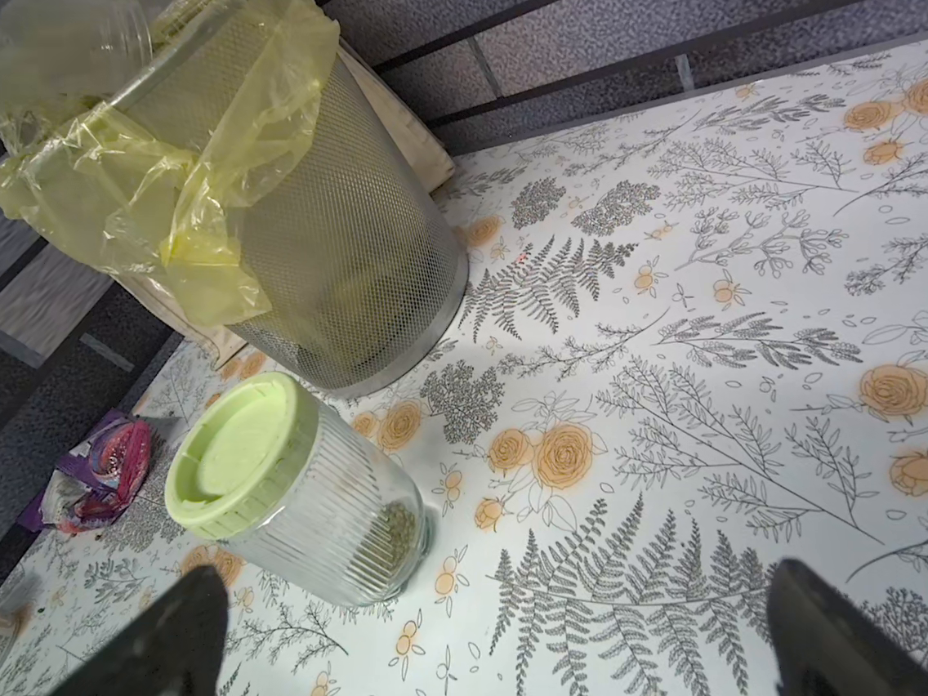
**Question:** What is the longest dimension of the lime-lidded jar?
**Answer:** 14.7 centimeters

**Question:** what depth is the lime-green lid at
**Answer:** 27.9 centimeters

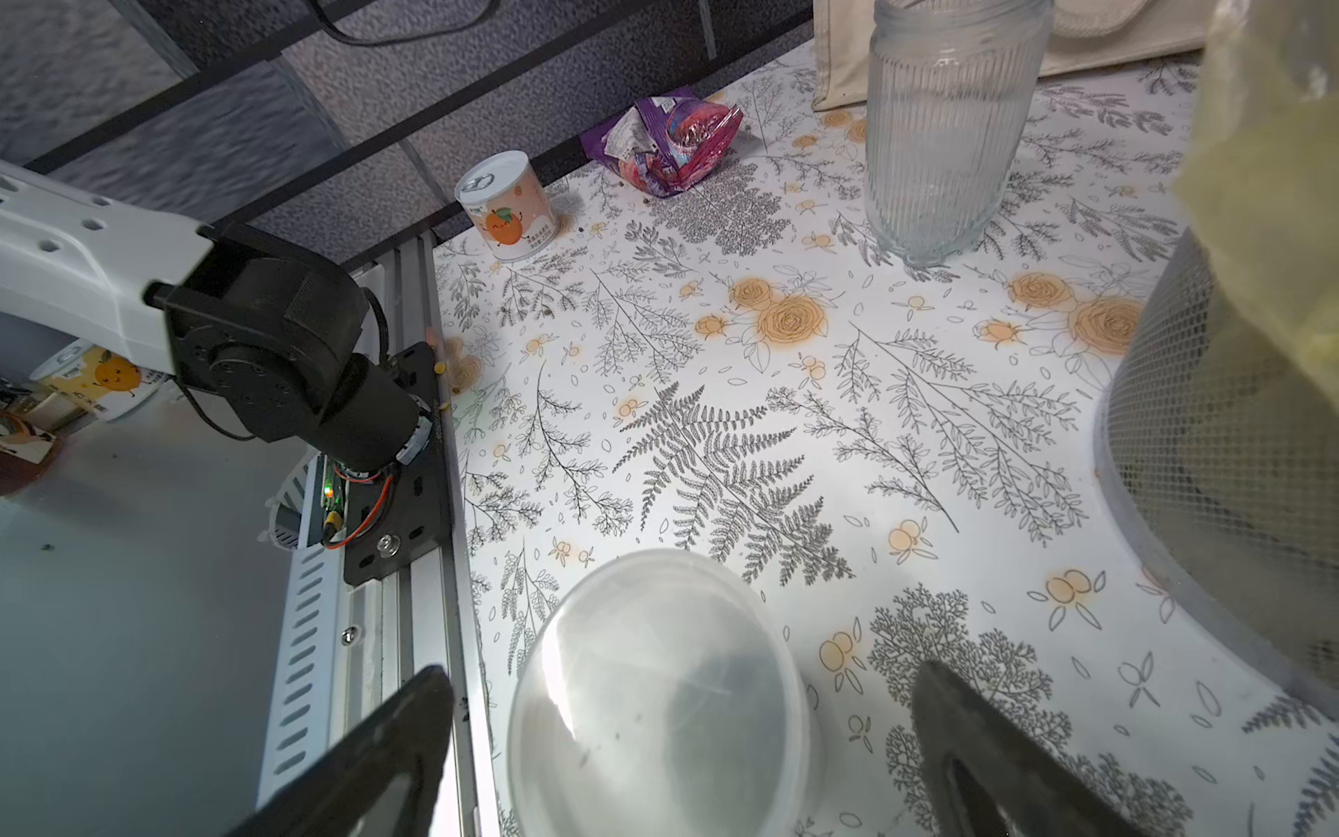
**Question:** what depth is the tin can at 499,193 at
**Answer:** 41.1 centimeters

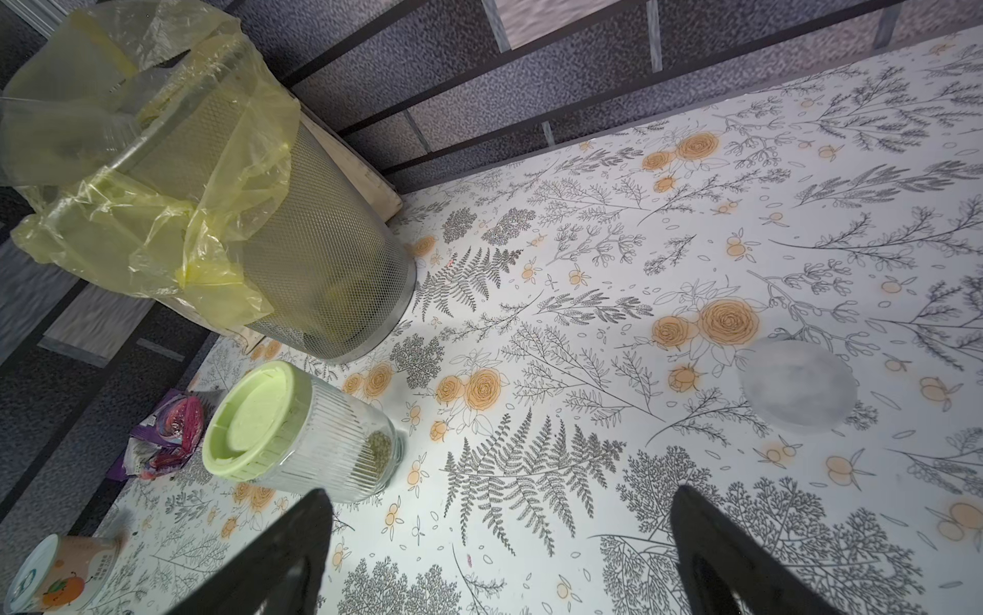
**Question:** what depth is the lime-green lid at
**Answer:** 25.1 centimeters

